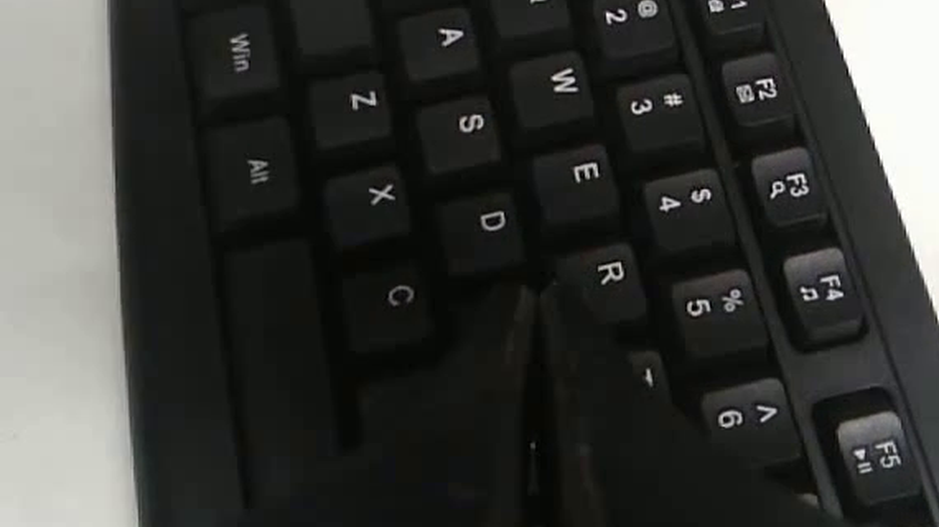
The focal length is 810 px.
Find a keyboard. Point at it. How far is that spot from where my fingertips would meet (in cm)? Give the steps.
Where the fingertips would meet: at (536, 387), depth ≈ 12.0 cm
Keyboard: at (529, 48), depth ≈ 15.8 cm
Ahead = object depth - fingertip depth = 15.8 - 12.0 = 3.8 cm
Right of the fingertips ≈ -0.1 cm
Down from the fingertips ≈ -5.5 cm
Straight-line distance = √(ahead² + right² + down²) = √(3.8² + (-0.1)² + (-5.5)²) = 6.7 cm
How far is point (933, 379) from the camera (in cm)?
14.4
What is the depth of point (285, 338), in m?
0.144
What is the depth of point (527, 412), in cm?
9.4
